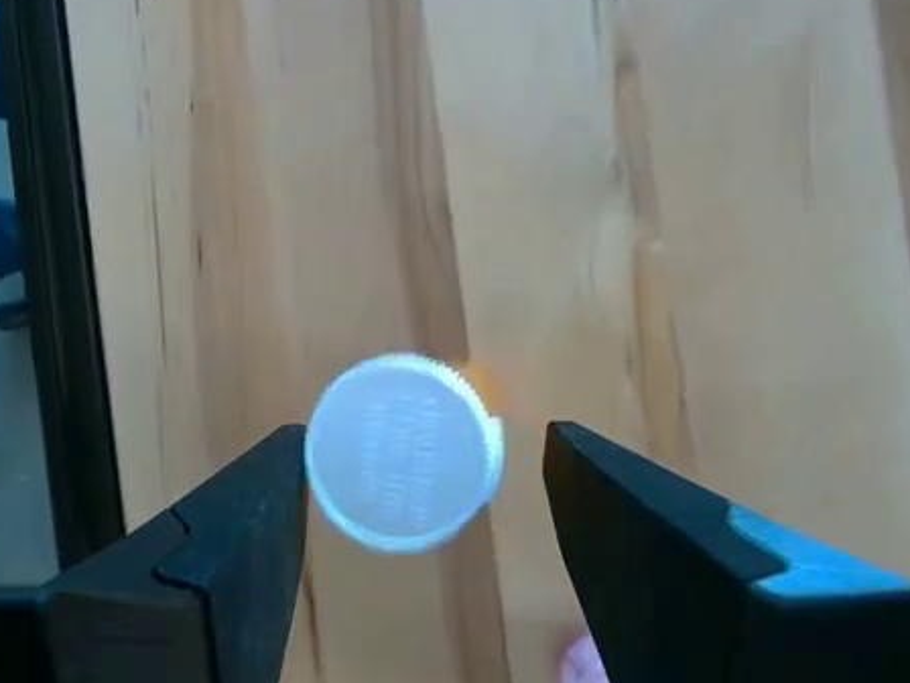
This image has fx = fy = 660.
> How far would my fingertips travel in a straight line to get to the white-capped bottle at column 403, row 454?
2 centimeters.
